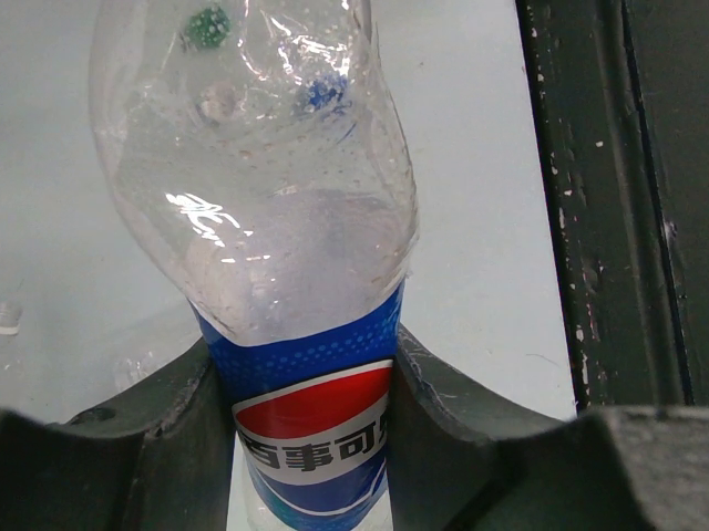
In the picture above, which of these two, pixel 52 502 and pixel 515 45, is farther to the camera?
pixel 515 45

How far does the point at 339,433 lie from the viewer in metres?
0.106

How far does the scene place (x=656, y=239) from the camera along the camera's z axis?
0.322 m

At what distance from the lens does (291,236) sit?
82mm

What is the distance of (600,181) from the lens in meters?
0.330

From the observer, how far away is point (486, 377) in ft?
1.088

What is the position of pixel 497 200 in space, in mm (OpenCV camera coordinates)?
(100, -45, 340)

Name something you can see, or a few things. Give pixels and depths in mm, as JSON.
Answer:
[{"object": "green cap", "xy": [206, 22], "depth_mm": 74}, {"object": "Pepsi-labelled bottle", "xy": [291, 211], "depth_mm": 81}]

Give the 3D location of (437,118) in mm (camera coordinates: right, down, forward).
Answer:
(59, -107, 350)

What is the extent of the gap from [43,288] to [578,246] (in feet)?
1.371

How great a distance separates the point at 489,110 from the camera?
0.346 metres

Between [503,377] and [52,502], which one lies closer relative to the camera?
[52,502]

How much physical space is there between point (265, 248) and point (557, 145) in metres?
0.308

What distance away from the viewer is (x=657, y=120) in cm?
32.5

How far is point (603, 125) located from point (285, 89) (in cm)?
32.0

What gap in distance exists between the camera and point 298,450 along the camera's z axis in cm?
10.6

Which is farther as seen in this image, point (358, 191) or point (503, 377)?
point (503, 377)
